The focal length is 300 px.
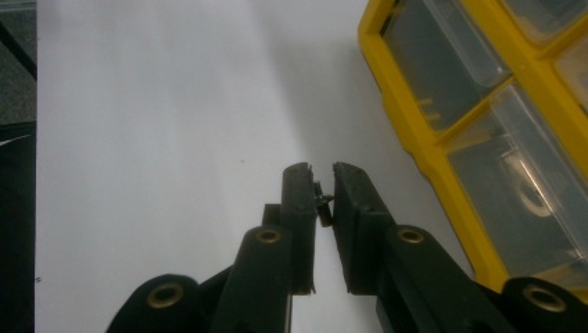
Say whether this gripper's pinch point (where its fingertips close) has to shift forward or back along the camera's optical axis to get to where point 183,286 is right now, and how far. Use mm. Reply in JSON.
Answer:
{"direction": "back", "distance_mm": 56}

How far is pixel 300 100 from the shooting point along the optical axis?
0.265 metres

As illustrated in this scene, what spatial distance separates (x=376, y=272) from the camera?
77 mm

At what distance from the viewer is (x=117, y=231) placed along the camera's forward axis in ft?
0.662

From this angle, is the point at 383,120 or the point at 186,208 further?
the point at 383,120

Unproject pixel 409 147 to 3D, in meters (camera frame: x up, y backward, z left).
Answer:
(0.016, -0.252, -0.097)

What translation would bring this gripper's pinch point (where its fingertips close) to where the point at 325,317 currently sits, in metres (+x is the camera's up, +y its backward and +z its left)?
(-0.094, -0.088, -0.012)

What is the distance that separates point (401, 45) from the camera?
0.258 m

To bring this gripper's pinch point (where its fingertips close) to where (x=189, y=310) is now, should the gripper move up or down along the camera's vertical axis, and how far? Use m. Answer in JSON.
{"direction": "down", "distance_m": 0.019}

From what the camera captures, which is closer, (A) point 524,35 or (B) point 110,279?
(A) point 524,35

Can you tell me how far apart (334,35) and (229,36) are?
104 mm

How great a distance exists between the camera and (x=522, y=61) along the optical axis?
15.8 cm

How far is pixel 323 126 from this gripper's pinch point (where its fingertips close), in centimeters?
15.2

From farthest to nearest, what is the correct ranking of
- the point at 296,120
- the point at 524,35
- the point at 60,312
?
the point at 296,120
the point at 60,312
the point at 524,35

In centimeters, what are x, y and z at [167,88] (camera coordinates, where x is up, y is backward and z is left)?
(6.5, -25.0, 10.5)

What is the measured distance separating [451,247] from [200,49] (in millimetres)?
269

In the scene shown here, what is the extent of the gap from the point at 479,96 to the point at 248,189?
170 millimetres

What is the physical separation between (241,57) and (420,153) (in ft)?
0.579

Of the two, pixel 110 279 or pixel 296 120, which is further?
pixel 296 120

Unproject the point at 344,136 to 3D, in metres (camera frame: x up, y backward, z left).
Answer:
(0.025, -0.258, -0.044)

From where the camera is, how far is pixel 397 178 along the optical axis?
249 millimetres

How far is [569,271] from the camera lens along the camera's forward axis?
167 millimetres

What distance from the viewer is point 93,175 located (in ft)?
0.701

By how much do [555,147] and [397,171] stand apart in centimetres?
11.1

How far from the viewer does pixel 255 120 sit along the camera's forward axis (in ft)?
0.823

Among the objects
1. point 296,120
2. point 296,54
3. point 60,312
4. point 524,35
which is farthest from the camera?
point 296,54

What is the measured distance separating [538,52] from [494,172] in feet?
0.262
